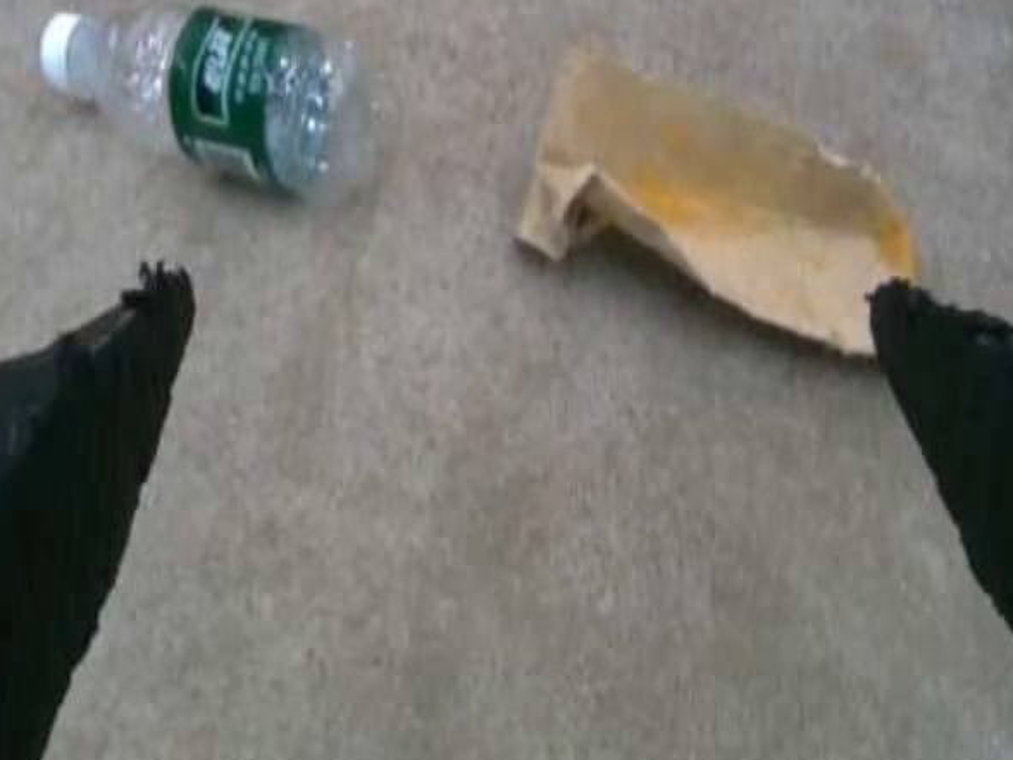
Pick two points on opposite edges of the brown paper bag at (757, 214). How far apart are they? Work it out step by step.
True size ≈ 16.7 cm
Endpoints: (539, 145), (915, 265)
Apparent size = √((915 − 539)² + (265 − 145)²) = 395 px
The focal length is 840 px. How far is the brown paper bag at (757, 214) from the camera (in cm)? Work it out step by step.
Depth = focal length × true size / apparent size = 840 × 16.7 / 395 = 35.5 cm
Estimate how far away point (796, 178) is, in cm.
36.0
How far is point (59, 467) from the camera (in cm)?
9.0
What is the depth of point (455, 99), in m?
0.46
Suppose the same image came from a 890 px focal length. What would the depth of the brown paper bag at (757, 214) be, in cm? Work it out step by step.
Depth = focal length × true size / apparent size = 890 × 16.7 / 395 = 37.6 cm
